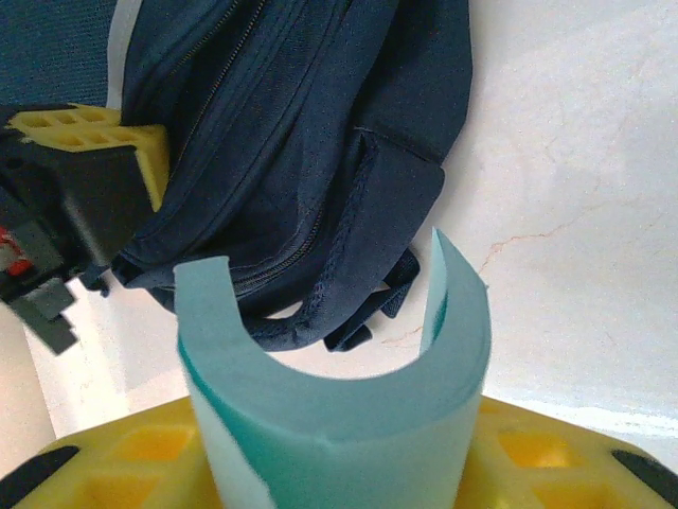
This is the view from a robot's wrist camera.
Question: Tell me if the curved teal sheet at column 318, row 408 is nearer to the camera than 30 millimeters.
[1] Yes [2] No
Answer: 2

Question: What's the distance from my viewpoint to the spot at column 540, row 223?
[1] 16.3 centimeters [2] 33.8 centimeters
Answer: 1

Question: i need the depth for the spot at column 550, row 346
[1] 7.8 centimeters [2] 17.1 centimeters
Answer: 2

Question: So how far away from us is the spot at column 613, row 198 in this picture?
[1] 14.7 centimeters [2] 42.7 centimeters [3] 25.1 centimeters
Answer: 1

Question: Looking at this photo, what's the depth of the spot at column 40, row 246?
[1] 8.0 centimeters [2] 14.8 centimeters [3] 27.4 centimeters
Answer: 2

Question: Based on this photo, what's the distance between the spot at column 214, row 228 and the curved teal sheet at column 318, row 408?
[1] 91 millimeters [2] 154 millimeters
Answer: 2

